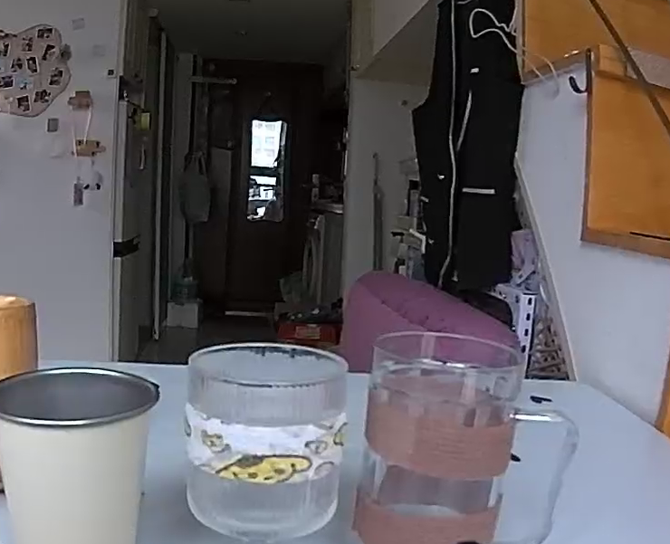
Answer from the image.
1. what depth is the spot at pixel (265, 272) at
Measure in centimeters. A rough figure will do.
474 cm from the camera.
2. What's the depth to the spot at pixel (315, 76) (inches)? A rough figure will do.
The depth is 187 in.
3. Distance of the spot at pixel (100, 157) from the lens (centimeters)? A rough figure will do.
Depth: 281 cm.
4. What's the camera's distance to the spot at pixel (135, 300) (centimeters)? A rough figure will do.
Somewhere near 341 cm.
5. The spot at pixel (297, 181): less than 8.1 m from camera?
Yes
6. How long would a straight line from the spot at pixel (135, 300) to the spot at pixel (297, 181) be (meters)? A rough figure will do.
Roughly 1.75 m in a straight line.
